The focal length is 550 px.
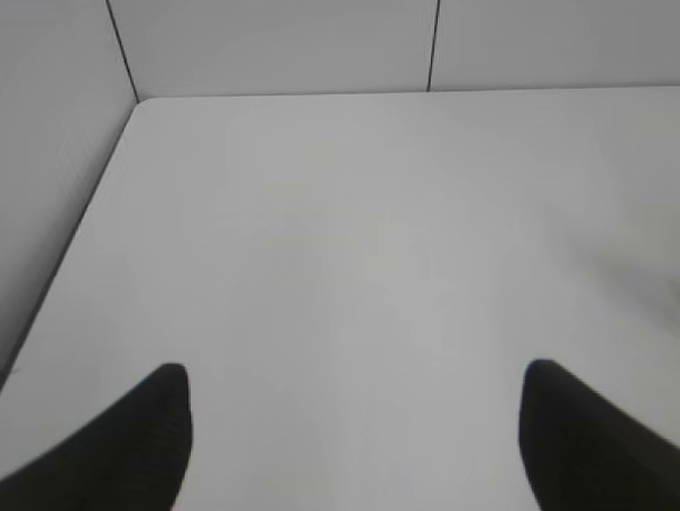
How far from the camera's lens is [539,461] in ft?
0.366

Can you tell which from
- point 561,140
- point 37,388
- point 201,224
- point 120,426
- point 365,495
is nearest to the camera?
point 120,426

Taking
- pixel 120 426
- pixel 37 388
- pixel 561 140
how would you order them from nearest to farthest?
pixel 120 426
pixel 37 388
pixel 561 140

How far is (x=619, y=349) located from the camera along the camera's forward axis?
1.506 ft

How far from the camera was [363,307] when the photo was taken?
497 millimetres

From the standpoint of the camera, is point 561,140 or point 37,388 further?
point 561,140

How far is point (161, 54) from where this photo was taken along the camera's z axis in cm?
70.8

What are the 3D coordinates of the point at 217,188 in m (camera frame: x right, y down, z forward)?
(-0.138, -0.076, 0.621)

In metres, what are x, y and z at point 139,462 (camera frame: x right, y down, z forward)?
(-0.034, 0.035, 0.096)

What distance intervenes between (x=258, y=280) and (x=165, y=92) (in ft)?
1.210

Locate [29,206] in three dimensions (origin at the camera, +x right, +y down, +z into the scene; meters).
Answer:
(-0.292, -0.047, 0.526)

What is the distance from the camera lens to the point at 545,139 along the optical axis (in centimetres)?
66.8

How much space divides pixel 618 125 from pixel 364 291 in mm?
414

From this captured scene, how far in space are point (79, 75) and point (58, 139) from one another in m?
0.085

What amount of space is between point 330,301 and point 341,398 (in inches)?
3.84

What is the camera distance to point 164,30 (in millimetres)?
686

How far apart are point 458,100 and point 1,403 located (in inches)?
23.97

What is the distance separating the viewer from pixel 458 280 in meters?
0.517

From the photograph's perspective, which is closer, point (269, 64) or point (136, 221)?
point (136, 221)

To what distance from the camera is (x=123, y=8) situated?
0.665 meters

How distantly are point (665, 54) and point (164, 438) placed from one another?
0.820 metres

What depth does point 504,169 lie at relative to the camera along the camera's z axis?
63.1 centimetres

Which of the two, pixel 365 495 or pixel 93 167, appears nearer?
pixel 365 495
